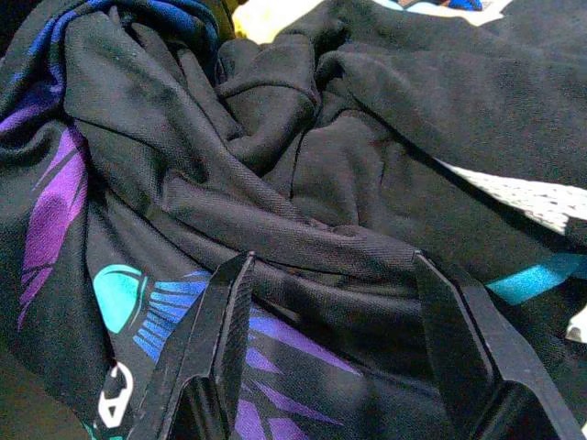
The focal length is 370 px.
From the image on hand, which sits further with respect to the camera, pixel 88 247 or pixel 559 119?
pixel 88 247

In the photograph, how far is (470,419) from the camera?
0.250ft

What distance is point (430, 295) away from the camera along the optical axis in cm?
9.6

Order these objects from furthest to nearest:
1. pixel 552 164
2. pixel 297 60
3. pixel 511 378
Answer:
pixel 297 60 → pixel 552 164 → pixel 511 378

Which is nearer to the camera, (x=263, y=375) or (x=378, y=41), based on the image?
(x=263, y=375)

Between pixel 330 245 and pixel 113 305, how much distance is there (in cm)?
8.7

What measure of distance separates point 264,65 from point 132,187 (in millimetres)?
76

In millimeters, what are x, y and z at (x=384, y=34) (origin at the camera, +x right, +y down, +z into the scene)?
(41, -82, 165)

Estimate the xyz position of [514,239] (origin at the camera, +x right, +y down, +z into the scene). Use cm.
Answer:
(6.9, 0.8, 11.3)

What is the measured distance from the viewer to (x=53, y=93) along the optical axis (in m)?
0.148

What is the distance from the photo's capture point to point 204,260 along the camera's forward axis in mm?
142

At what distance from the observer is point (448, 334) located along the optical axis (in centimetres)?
8.5

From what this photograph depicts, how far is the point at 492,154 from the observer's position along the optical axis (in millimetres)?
112

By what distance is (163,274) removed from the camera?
0.142m

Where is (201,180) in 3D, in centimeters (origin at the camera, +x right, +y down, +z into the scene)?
(-3.7, -1.4, 14.7)

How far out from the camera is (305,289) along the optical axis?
0.129m

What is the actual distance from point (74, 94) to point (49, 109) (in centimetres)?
1.3

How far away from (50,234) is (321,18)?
0.150 metres

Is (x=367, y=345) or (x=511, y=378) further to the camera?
(x=367, y=345)

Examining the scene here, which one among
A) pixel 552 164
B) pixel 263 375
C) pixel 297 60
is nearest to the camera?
pixel 552 164

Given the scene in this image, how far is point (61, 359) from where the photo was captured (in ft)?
0.497

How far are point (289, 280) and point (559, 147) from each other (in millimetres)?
92

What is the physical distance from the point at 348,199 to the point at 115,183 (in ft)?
0.315
